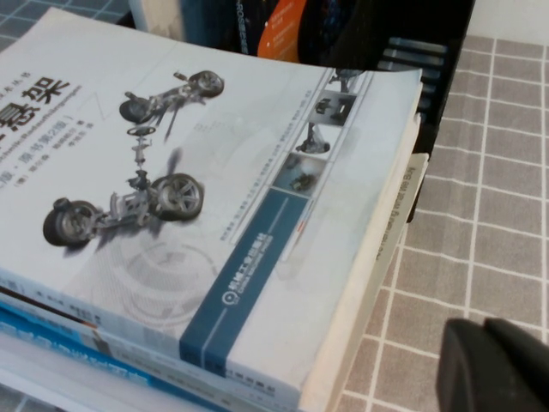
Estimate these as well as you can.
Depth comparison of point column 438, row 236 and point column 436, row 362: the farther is point column 438, row 236.
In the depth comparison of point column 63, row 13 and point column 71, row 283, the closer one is point column 71, row 283.
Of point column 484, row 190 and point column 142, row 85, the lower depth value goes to point column 142, row 85.
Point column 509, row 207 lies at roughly 40.7 centimetres from the camera.
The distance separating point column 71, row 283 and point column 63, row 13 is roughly 22.5 centimetres.
